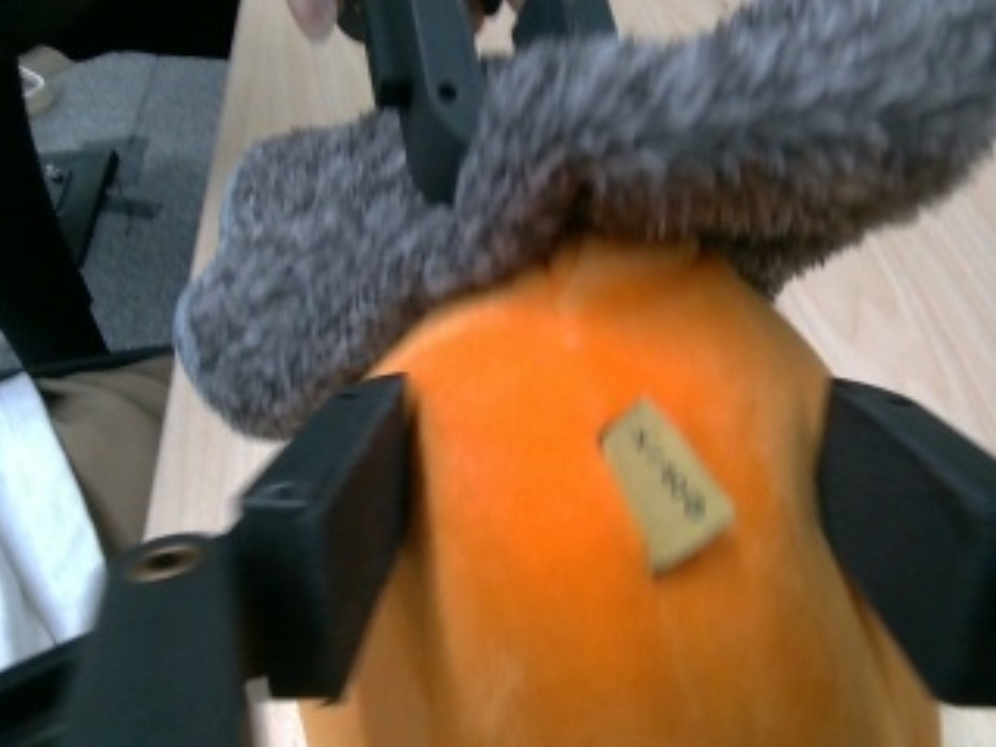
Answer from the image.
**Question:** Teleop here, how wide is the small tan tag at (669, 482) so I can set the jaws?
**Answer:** 0.4 in

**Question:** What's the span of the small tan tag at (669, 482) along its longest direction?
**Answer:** 0.8 in

